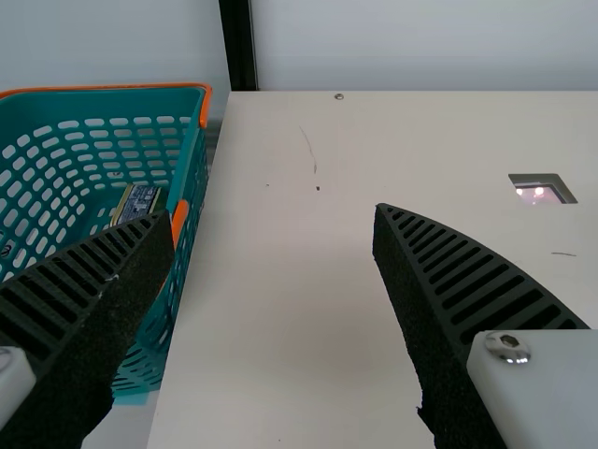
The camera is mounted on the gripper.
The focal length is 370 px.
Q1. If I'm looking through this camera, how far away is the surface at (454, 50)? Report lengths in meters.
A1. 0.577 meters.

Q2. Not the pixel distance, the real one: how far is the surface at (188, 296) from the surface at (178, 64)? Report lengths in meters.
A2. 0.426 meters.

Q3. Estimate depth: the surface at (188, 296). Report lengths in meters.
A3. 0.336 meters.

